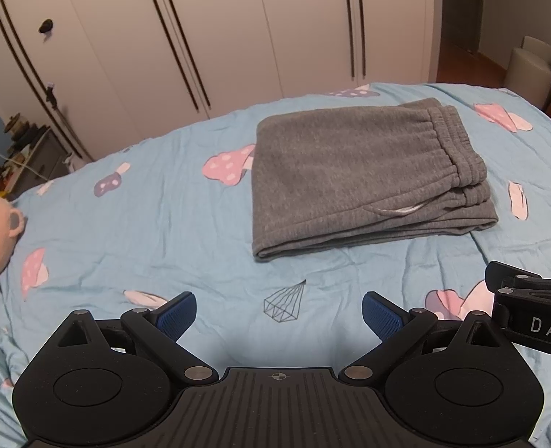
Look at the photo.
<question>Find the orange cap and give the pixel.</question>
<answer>I can't see the orange cap here.</answer>
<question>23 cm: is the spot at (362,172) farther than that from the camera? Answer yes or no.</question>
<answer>yes</answer>
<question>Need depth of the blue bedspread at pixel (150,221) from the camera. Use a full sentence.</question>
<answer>The scene depth at the blue bedspread at pixel (150,221) is 40.4 cm.</answer>
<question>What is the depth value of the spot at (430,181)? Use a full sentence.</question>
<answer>The spot at (430,181) is at a depth of 26.9 cm.</answer>
